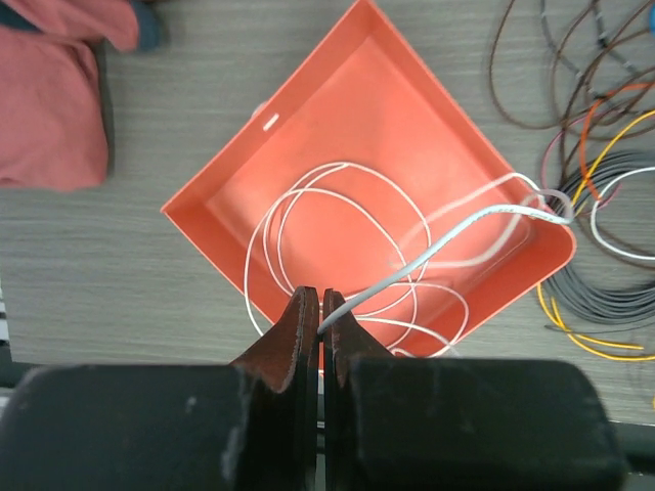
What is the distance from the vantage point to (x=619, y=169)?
0.273 metres

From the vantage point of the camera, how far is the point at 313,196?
31.2cm

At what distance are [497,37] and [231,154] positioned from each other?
0.653 ft

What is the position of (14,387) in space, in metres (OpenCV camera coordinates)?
(-0.320, 0.142, 0.405)

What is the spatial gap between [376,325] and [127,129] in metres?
0.256

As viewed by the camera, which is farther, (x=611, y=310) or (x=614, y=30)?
(x=611, y=310)

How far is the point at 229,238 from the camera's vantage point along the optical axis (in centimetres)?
31.5

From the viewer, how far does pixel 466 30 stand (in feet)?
0.906

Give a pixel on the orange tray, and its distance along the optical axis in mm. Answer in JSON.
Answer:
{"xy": [358, 113], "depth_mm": 296}

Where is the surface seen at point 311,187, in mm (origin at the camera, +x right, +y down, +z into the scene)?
(-13, -46, 311)

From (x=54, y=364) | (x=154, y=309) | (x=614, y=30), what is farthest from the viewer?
(x=54, y=364)

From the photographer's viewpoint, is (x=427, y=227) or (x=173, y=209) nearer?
(x=173, y=209)

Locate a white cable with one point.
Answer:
(447,235)

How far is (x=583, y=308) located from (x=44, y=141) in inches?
16.32

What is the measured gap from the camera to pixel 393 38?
0.785ft

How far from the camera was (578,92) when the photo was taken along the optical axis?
0.274 metres

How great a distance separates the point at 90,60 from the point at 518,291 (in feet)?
1.113

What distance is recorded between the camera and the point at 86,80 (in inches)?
11.33

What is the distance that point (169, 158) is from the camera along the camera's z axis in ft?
1.056
